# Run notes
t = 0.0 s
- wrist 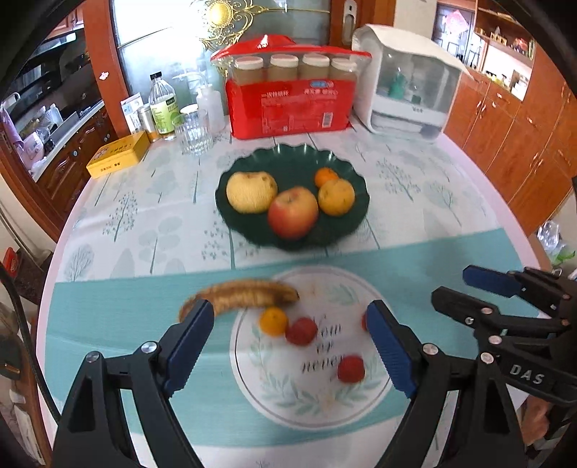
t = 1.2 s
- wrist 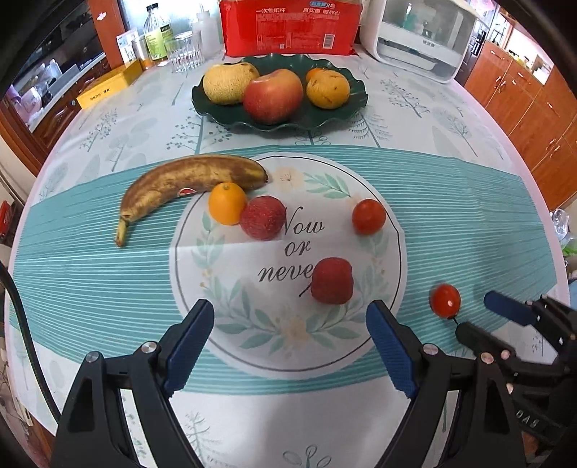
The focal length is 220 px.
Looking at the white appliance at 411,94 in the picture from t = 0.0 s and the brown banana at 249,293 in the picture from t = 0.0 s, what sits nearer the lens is the brown banana.
